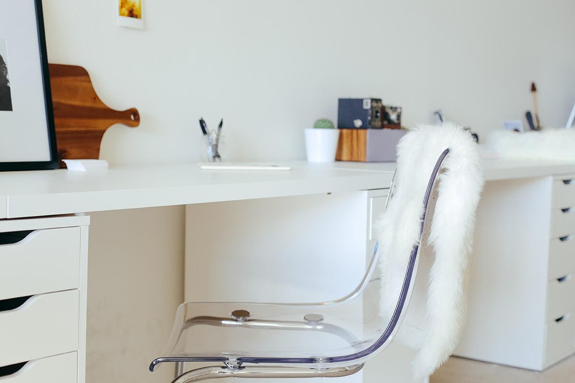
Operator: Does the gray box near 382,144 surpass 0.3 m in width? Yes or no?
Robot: no
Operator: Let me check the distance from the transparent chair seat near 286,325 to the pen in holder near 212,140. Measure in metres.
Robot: 0.72 m
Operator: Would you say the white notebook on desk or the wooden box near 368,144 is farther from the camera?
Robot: the wooden box
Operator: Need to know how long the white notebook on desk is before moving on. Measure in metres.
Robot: 0.24 m
